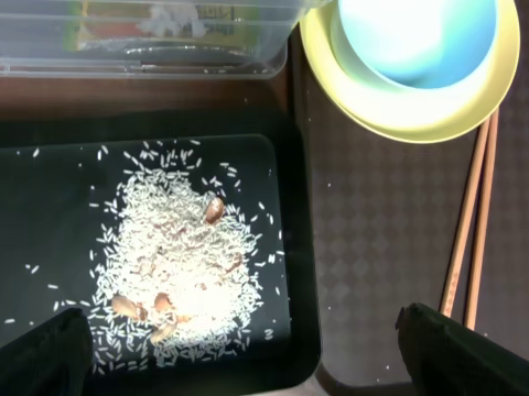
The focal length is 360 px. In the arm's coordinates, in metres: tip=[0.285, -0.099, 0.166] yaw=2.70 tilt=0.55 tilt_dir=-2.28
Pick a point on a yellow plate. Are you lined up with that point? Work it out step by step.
Yellow plate: pixel (435, 127)
Spot straight below the gripper: (203, 262)
Error right in the image ≈ 0.184 m
Error up in the image ≈ 0.107 m
Image right, in the arm's axes = (cos(yaw), sin(yaw)) = (cos(2.70), sin(2.70)) = (-0.904, 0.427)
Image up, in the arm's axes = (-sin(yaw), cos(yaw)) = (-0.427, -0.904)
Move = error right * image right + error up * image up = 0.184 * (-0.904, 0.427) + 0.107 * (-0.427, -0.904) = (-0.212, -0.018) m
Goal = tip + move = (0.285, -0.099) + (-0.212, -0.018) = (0.073, -0.117) m
Length of the move = sqrt((-0.212)^2 + (-0.018)^2) = 0.213 m
Lined up (within 0.02 m)? 0.213 >= 0.02, so no
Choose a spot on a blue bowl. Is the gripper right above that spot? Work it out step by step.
Blue bowl: pixel (421, 40)
Spot straight below the gripper: (203, 262)
Error right in the image ≈ 0.179 m
Error up in the image ≈ 0.183 m
Image right, in the arm's axes = (cos(yaw), sin(yaw)) = (cos(2.70), sin(2.70)) = (-0.904, 0.427)
Image up, in the arm's axes = (-sin(yaw), cos(yaw)) = (-0.427, -0.904)
Move = error right * image right + error up * image up = 0.179 * (-0.904, 0.427) + 0.183 * (-0.427, -0.904) = (-0.240, -0.089) m
Goal = tip + move = (0.285, -0.099) + (-0.240, -0.089) = (0.045, -0.188) m
Length of the move = sqrt((-0.240)^2 + (-0.089)^2) = 0.256 m
Lined up (within 0.02 m)? 0.256 >= 0.02, so no
